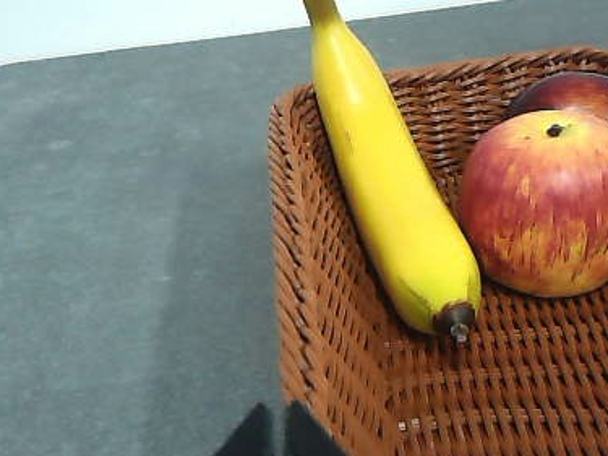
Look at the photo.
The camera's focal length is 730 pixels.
(1) Depth to the yellow banana, please. Use mm.
Solution: 322
(2) Depth to the darker red fruit, please. Use mm.
Solution: 327
(3) Depth to the wicker basket, please. Use mm.
Solution: 256
(4) Depth to the red apple, please. Use mm.
Solution: 277
(5) how wide the yellow banana is? Use mm.
Solution: 38
(6) How much is the distance from the yellow banana located at (386, 176) to the wicker basket located at (560, 425)? Use mm.
Solution: 125
